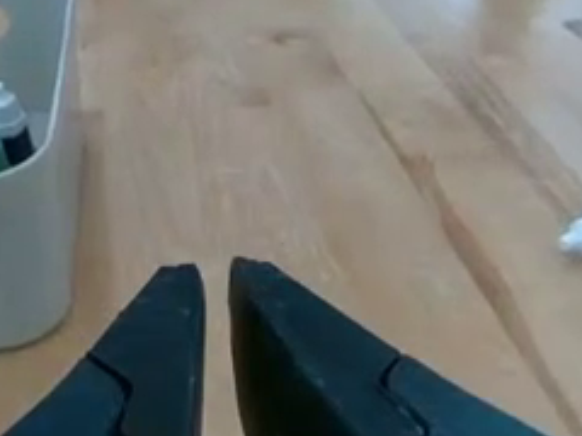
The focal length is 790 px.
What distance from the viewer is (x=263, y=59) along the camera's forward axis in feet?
1.585

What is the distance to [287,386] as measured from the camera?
82 millimetres

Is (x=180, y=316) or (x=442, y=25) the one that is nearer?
(x=180, y=316)

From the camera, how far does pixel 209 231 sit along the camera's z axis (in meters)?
0.348

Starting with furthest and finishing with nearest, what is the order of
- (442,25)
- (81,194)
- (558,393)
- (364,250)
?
(442,25) > (81,194) > (364,250) > (558,393)

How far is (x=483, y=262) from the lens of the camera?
0.330 meters

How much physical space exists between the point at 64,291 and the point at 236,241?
0.080 metres

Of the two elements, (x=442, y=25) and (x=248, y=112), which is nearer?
(x=248, y=112)

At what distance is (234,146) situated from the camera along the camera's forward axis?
1.328 ft

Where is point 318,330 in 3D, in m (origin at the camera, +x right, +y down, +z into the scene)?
(0.002, 0.012, 0.085)

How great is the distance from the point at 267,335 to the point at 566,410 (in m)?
0.209

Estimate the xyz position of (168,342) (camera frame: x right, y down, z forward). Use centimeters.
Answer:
(-1.2, 1.2, 7.9)

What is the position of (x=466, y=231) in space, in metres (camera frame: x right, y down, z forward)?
(0.070, 0.005, 0.346)

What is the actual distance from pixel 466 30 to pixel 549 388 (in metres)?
0.286

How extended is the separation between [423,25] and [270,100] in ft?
0.437

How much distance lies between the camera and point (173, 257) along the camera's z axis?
13.11 inches

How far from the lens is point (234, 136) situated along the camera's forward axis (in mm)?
411

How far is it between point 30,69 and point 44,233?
171mm

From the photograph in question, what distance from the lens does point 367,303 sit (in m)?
0.312

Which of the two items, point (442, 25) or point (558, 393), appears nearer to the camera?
point (558, 393)

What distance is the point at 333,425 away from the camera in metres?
0.071

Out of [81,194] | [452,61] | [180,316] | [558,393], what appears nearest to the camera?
[180,316]
